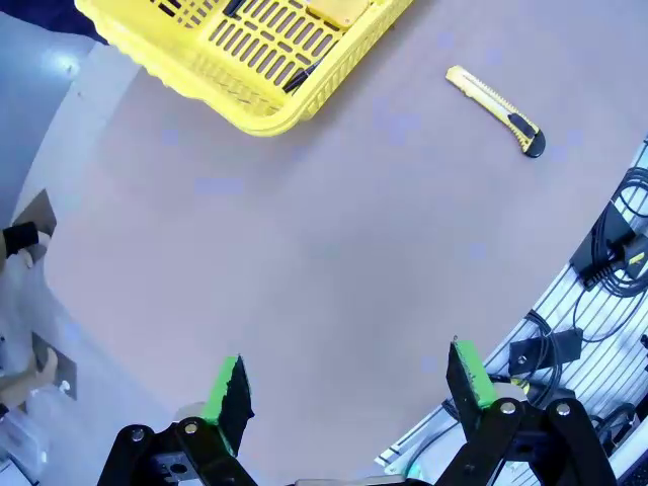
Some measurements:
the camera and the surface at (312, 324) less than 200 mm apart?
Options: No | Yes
No
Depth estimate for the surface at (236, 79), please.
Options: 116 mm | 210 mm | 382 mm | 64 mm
382 mm
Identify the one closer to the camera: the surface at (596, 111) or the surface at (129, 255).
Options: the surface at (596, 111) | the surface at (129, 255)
the surface at (596, 111)
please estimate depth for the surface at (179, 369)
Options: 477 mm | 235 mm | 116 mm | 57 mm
477 mm
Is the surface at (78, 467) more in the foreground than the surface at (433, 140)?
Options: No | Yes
No
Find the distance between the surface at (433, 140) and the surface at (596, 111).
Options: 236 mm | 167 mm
236 mm
